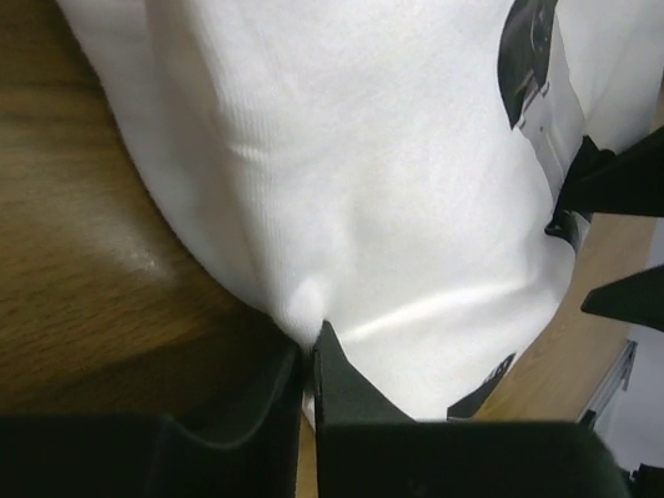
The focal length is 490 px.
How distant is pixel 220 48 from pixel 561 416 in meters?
0.53

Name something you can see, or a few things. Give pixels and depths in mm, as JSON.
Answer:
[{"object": "white t-shirt", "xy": [362, 151], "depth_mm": 133}]

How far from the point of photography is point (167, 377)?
0.12m

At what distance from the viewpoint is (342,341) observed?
15.3 cm

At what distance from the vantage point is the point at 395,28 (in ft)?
0.40

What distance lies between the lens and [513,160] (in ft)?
0.62

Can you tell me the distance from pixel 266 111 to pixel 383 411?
0.07 metres

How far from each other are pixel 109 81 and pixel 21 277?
40 mm

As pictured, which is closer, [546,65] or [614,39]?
[546,65]

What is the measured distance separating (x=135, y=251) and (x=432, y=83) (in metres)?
0.09

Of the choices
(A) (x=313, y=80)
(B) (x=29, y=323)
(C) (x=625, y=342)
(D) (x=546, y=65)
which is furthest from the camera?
(C) (x=625, y=342)

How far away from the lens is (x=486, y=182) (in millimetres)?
177

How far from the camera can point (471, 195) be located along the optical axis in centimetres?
17.1

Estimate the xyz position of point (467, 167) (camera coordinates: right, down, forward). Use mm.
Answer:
(46, -27, 166)

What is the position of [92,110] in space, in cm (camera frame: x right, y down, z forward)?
(-4.6, -2.6, 9.4)

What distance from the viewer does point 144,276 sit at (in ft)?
0.36

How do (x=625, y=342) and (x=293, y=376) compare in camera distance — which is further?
(x=625, y=342)

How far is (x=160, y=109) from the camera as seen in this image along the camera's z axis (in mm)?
99
